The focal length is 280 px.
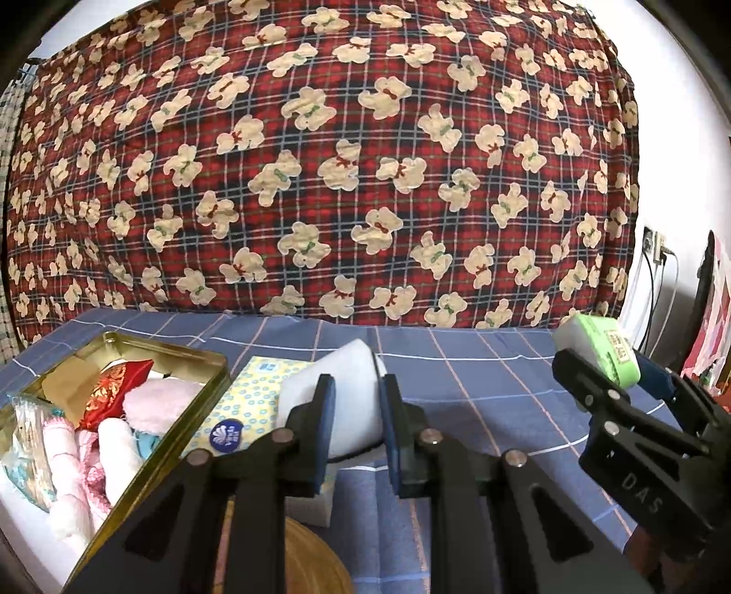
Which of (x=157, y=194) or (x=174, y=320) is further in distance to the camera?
(x=174, y=320)

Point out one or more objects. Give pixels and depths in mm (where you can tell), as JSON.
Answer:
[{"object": "red embroidered pouch", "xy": [114, 389]}, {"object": "white sponge block", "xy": [346, 389], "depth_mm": 124}, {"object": "yellow-patterned tissue pack", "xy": [249, 402], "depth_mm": 177}]

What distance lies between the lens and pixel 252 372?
0.214 m

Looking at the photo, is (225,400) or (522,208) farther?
(522,208)

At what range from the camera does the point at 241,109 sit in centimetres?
30.4

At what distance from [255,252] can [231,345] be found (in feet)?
0.474

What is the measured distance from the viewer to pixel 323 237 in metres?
0.400

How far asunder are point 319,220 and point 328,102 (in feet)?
0.594

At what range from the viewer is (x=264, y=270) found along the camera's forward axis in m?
0.412

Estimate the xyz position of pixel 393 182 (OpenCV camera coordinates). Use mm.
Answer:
(52, -189, 375)

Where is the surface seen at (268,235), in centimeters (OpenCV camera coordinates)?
(-13.3, -11.5, 39.0)

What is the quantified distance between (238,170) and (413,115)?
26.9 centimetres

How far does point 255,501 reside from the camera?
0.159ft

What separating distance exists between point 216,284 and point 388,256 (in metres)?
0.281

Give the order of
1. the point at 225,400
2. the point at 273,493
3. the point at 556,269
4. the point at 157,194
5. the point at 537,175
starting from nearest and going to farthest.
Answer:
the point at 273,493
the point at 225,400
the point at 157,194
the point at 537,175
the point at 556,269

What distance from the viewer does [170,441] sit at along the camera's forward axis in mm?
134

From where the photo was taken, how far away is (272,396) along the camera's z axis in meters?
0.186

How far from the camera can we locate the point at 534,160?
37.1cm
